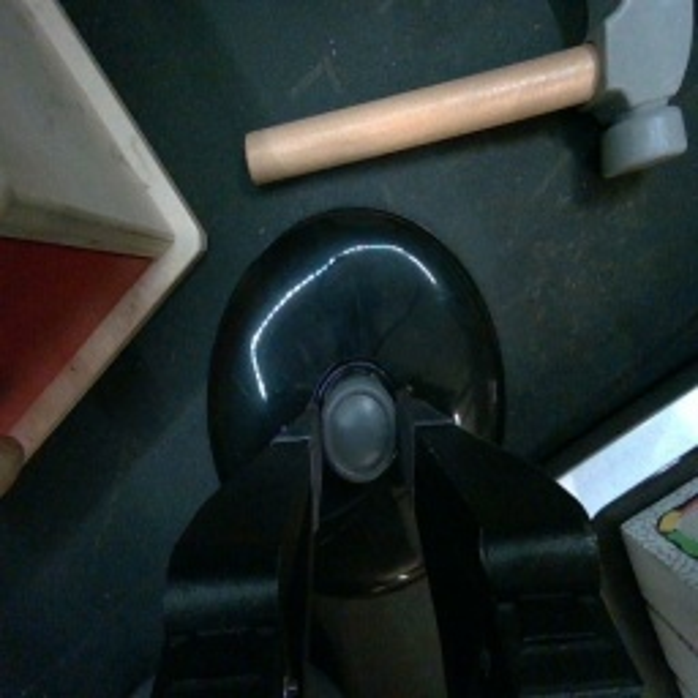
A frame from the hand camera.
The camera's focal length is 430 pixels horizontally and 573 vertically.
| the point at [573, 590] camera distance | 0.071 m |
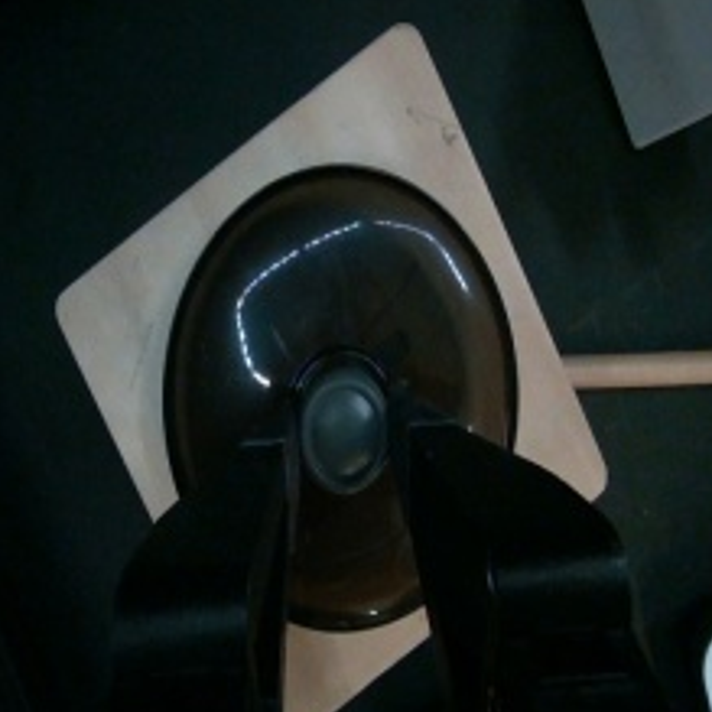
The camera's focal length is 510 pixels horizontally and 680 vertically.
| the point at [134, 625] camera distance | 0.069 m |
